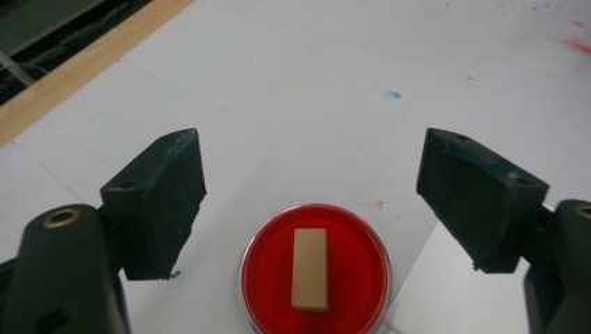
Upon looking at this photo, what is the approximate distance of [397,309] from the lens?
0.15m

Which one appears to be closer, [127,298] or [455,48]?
[127,298]

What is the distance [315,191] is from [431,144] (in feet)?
0.34

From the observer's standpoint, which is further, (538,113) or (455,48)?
(455,48)

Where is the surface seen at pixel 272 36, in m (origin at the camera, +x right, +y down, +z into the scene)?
(-0.023, -0.128, 0.296)

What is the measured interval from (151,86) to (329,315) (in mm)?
249

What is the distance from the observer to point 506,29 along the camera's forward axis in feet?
0.84

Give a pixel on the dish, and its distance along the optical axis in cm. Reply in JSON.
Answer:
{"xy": [265, 277], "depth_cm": 16.0}

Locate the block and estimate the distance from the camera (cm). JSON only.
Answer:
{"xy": [310, 270], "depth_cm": 13.5}

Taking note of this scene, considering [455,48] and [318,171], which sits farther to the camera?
[455,48]

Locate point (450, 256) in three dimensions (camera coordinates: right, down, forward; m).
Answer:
(0.085, 0.049, 0.165)

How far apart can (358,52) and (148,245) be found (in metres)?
0.24

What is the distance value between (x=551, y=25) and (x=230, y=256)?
1.023 ft

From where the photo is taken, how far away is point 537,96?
214 millimetres

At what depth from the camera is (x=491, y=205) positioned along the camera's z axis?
0.08 metres

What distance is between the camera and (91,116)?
0.885 feet

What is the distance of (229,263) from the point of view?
0.18m

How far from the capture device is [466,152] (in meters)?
0.09

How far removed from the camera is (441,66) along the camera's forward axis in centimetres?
24.3
